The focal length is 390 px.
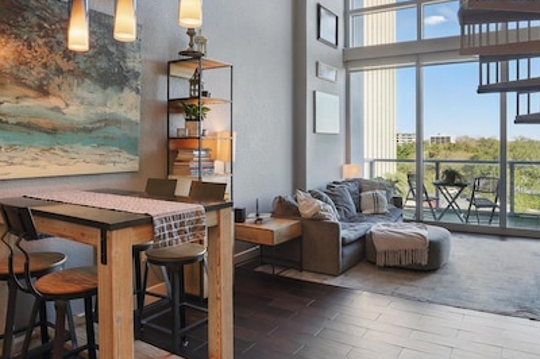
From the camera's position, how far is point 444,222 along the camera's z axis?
5.83 m

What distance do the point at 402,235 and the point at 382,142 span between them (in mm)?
2782

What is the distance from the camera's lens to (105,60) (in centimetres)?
294

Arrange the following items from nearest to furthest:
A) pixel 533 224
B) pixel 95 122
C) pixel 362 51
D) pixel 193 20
pixel 193 20, pixel 95 122, pixel 533 224, pixel 362 51

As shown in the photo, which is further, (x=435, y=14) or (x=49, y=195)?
(x=435, y=14)

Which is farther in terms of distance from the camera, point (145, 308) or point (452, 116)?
point (452, 116)

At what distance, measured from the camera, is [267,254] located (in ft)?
14.3

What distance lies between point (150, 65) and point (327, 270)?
8.36 ft

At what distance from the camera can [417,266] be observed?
394cm

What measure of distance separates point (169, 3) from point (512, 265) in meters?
4.35

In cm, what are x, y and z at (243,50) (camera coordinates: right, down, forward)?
(-28, -147, 434)

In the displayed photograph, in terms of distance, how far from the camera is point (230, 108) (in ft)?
13.6

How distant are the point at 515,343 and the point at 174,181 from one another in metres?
2.52

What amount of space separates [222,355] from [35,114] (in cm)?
187

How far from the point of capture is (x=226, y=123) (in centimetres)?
411

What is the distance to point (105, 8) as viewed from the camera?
2944mm

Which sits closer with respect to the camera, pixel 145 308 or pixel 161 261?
pixel 161 261

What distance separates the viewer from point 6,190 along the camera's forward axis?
99.0 inches

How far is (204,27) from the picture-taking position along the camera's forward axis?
3.82 m

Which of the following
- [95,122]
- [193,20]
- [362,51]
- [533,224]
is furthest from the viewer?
[362,51]

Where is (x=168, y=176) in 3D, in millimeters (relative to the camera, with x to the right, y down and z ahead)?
(-873, -42, 3517)

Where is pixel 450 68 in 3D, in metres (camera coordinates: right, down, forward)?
(2.81, -1.73, 5.63)

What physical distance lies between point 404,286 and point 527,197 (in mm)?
3135
